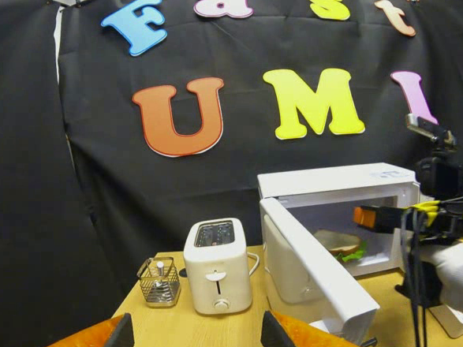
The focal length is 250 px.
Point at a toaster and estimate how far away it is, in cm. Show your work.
Location: (218, 266)
Edge pixels: (186, 272), (248, 263)
Apparent size = √((248 − 186)² + (272 − 263)²) = 63 px
Actual size ≈ 11.7 cm
Depth = focal length × actual size ÷ apparent size = 250 × 11.7 ÷ 63 = 46.4 cm
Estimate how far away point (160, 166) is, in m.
0.826
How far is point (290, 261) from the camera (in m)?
0.270
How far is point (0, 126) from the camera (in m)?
0.533
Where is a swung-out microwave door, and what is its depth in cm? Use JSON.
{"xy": [319, 279], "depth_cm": 18.9}
